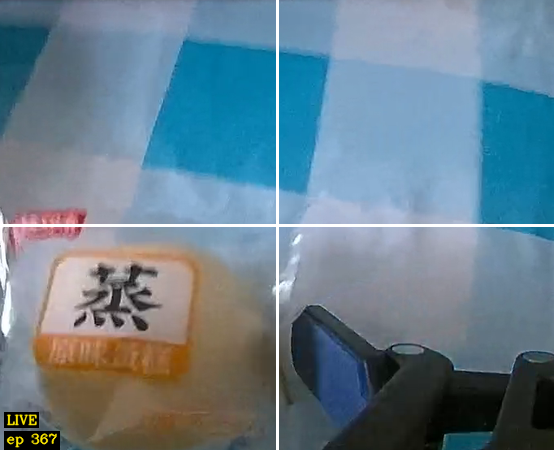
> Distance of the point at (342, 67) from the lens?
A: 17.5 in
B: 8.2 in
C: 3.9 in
B
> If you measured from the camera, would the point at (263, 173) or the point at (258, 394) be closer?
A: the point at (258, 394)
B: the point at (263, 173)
A
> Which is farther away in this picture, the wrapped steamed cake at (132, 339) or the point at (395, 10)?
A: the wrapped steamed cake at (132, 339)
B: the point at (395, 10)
B
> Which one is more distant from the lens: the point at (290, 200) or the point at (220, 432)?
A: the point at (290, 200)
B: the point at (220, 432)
A
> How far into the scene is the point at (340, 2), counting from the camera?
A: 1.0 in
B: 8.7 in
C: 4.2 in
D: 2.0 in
B
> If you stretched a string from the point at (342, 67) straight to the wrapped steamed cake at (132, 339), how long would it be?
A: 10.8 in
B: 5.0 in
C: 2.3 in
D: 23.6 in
B
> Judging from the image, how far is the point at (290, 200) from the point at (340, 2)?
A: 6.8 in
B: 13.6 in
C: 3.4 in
C
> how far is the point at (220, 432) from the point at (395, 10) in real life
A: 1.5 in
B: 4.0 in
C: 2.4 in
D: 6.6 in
D
